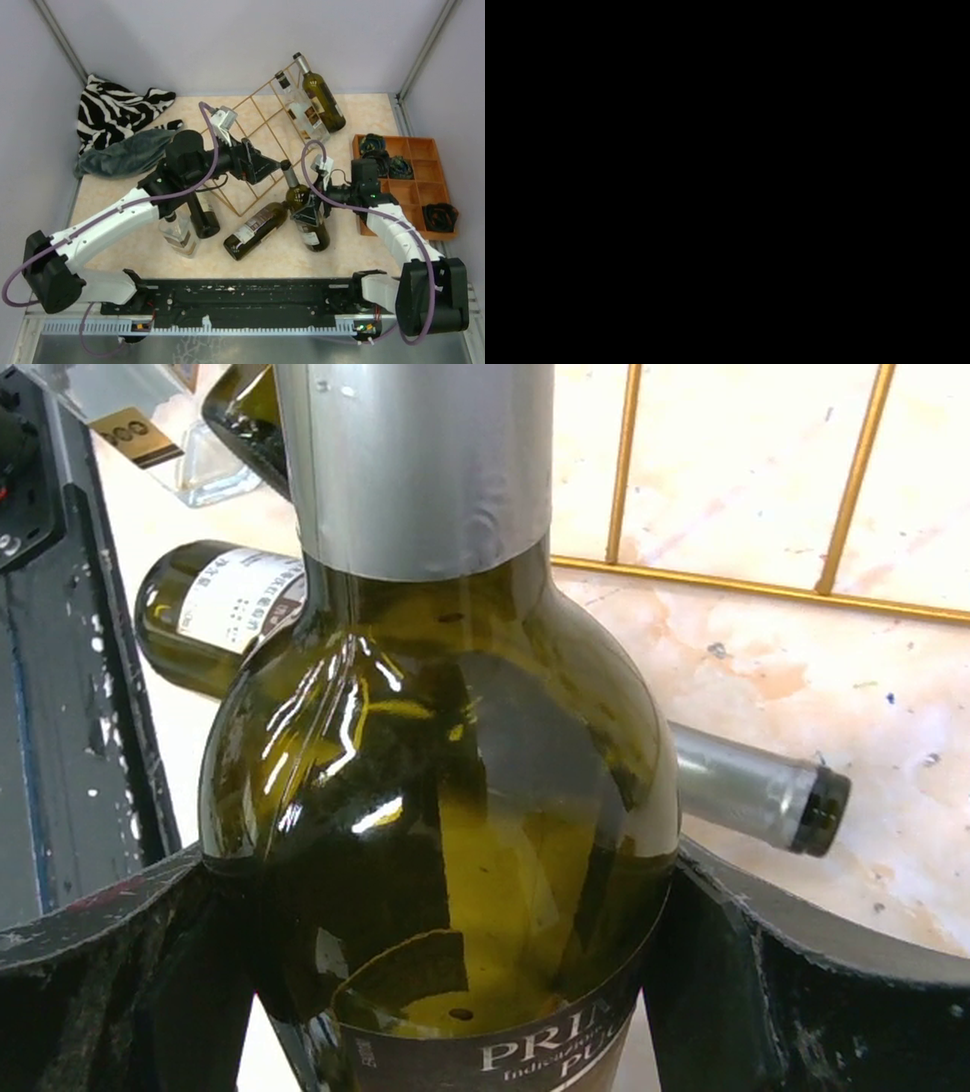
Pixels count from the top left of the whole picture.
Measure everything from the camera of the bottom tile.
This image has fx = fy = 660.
how far is it the spot at [53, 667] to the spot at [881, 672]
[centimetres] Answer in JSON.
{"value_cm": 43.7}
Camera-to-spot at [881, 672] range? [centimetres] Answer in JSON.
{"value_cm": 24.7}
how far away is the spot at [954, 891] from the camera in this shot
[centimetres] Answer in JSON.
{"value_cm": 21.9}
Tell me which of the spot at [422, 725] and the spot at [35, 633] is more distant from the lens. Answer in JSON.
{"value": "spot at [35, 633]"}
What's the camera depth reading for the spot at [53, 667]? [centimetres] Answer in JSON.
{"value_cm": 39.2}
